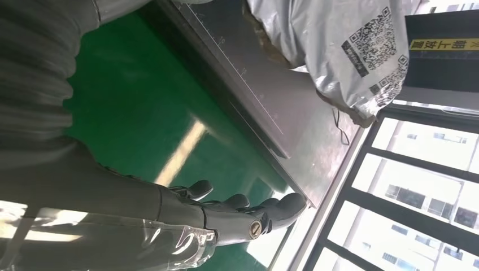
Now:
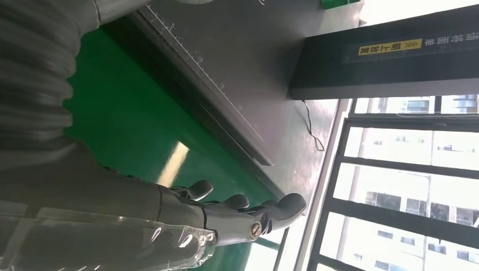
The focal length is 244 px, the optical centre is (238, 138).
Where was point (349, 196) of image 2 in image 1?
[369, 187]
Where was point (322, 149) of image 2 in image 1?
[347, 143]
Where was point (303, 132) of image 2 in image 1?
[328, 124]
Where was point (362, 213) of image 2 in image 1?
[379, 207]
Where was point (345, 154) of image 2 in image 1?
[373, 145]
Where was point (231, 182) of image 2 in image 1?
[244, 168]
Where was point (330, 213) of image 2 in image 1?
[345, 202]
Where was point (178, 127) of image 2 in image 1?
[194, 111]
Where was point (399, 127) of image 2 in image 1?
[440, 124]
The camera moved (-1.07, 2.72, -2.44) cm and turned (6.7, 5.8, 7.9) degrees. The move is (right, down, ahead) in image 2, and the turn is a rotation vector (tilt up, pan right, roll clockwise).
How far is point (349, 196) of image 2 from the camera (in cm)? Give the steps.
Match in image 1: (369, 187)
Lens distortion: small
With the camera's turn undone = (369, 187) rotated by (-6.7, -5.8, -7.9) degrees = (349, 198)
Disparity in y = 198 - 196 = 2 px, too small to triangulate
Depth ≈ 322.7 cm
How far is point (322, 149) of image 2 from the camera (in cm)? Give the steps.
Match in image 1: (347, 143)
Lens distortion: small
With the camera's turn undone = (347, 143) rotated by (-6.7, -5.8, -7.9) degrees = (321, 158)
Disparity in y = 158 - 149 = 9 px, too small to triangulate
Depth ≈ 78.3 cm
